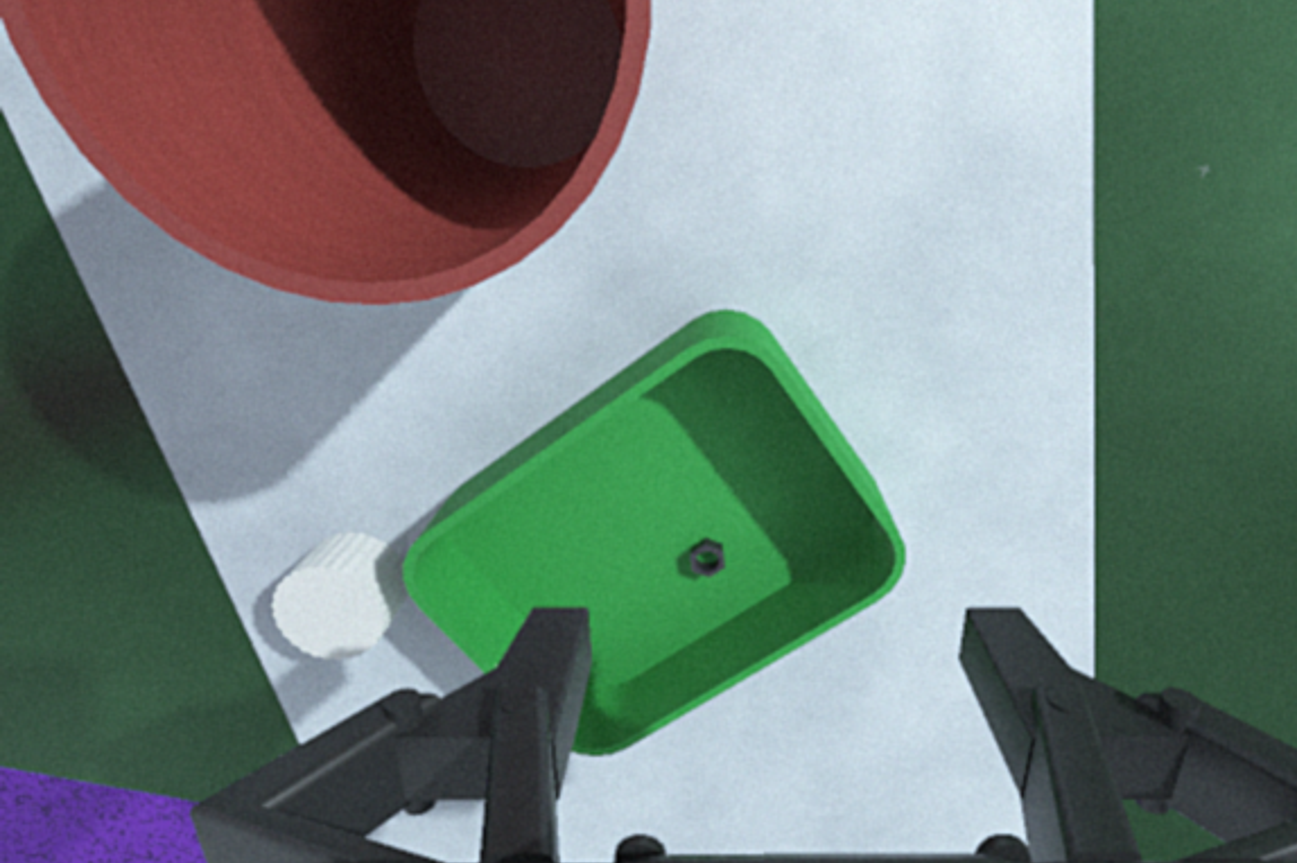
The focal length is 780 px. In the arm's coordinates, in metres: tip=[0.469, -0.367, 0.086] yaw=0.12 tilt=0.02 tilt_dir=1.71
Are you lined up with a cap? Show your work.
Cap: at (342, 597)
Going straight down, the gripper lands at: (752, 431)
Error right in the image ≈ -0.114 m
Error up in the image ≈ -0.043 m
Image right, in the arm's axes = (cos(yaw), sin(yaw)) = (cos(0.12), sin(0.12)) = (0.993, 0.120)
Image up, in the arm's axes = (-sin(yaw), cos(yaw)) = (-0.120, 0.993)
Move = error right × image right + error up × image up = -0.114 × (0.993, 0.120) + (-0.043) × (-0.120, 0.993) = (-0.108, -0.056) m
Goal = tip + move = (0.469, -0.367) + (-0.108, -0.056) = (0.361, -0.423) m
Length of the move = √((-0.108)² + (-0.056)²) = 0.122 m
Lined up (within 0.02 m)? 0.122 ≥ 0.02, so no
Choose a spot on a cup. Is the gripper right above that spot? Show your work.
Cup: at (337, 73)
Going straight down, the gripper lands at: (752, 431)
Error right in the image ≈ -0.083 m
Error up in the image ≈ 0.088 m
Image right, in the arm's axes = (cos(yaw), sin(yaw)) = (cos(0.12), sin(0.12)) = (0.993, 0.120)
Image up, in the arm's axes = (-sin(yaw), cos(yaw)) = (-0.120, 0.993)
Move = error right × image right + error up × image up = -0.083 × (0.993, 0.120) + 0.088 × (-0.120, 0.993) = (-0.093, 0.077) m
Goal = tip + move = (0.469, -0.367) + (-0.093, 0.077) = (0.376, -0.290) m
Length of the move = √((-0.093)² + 0.077²) = 0.121 m
Lined up (within 0.02 m)? 0.121 ≥ 0.02, so no
